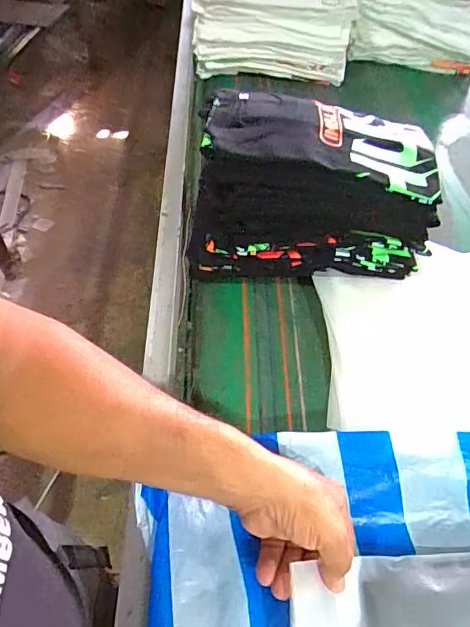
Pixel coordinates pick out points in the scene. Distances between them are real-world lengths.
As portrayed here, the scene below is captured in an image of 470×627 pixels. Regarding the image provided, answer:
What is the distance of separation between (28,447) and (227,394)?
0.785 ft

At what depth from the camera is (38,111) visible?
228.0 cm

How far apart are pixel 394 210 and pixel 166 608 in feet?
1.580

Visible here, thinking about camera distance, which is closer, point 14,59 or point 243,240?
point 243,240

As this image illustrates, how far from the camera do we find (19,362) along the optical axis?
1.119 feet

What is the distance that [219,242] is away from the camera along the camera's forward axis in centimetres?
59.7

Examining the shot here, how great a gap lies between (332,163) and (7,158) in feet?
6.484

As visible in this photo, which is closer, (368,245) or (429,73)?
(368,245)

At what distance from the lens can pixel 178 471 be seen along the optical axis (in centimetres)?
38.8

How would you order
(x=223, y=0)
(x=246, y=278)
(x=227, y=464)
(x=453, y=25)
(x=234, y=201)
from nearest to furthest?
(x=227, y=464) < (x=234, y=201) < (x=246, y=278) < (x=223, y=0) < (x=453, y=25)

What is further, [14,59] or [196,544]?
[14,59]

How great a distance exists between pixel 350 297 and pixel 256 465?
0.317 metres

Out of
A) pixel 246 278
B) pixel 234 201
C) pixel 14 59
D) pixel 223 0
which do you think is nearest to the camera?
pixel 234 201

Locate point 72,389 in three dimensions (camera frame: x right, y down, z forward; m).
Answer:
(-0.120, 0.056, 0.350)

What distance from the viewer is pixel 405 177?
573 millimetres

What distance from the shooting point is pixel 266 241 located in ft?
1.922

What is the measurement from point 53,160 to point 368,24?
151.5 cm

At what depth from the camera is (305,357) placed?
22.72 inches

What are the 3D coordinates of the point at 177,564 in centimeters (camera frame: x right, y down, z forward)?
(-4.9, 21.5, 40.9)

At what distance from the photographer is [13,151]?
2091 millimetres

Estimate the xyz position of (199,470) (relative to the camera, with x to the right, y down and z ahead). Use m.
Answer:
(-0.029, 0.129, 0.389)

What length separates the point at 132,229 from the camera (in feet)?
6.287

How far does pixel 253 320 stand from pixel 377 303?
17.2 centimetres
